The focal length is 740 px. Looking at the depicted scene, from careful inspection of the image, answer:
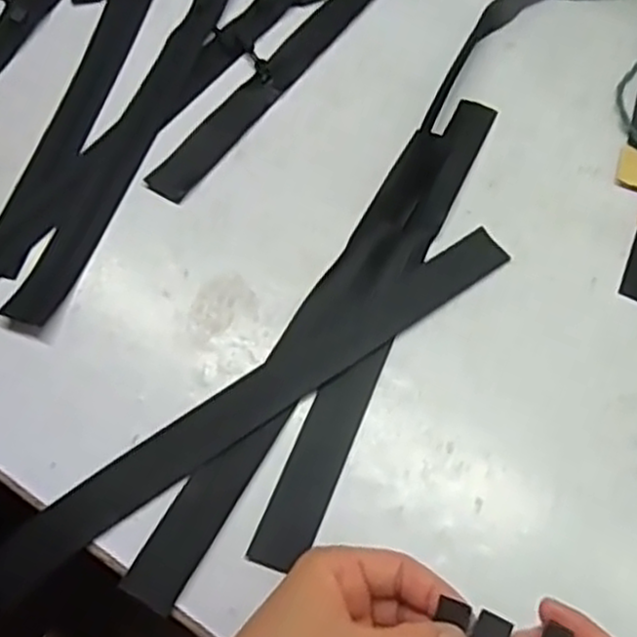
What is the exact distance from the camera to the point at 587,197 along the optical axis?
1.679 ft

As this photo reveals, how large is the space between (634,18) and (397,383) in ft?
1.257

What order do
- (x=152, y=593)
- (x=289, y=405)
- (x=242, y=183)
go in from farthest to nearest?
(x=242, y=183)
(x=289, y=405)
(x=152, y=593)

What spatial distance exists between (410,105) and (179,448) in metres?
0.298

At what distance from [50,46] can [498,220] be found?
0.366m

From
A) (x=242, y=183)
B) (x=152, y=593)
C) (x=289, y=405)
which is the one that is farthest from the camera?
(x=242, y=183)

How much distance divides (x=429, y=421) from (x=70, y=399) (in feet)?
0.690

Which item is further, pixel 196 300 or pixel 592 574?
pixel 196 300

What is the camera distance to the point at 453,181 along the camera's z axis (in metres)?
0.515

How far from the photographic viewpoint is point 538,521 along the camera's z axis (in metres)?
0.422

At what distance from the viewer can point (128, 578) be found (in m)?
0.406

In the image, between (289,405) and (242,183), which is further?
(242,183)

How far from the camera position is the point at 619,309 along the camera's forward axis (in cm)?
47.7

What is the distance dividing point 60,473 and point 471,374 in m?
0.243

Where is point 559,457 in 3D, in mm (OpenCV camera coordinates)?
(143, 81, 438)

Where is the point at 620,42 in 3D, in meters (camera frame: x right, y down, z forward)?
(0.248, -0.226, 0.572)

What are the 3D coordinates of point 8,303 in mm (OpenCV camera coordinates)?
(-189, -11, 471)

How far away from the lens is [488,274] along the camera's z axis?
1.596 feet

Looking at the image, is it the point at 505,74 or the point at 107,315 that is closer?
the point at 107,315

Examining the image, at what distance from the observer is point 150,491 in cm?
42.6

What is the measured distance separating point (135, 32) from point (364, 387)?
0.341 metres

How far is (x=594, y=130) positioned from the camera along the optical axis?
537 mm

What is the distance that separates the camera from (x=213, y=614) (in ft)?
1.321
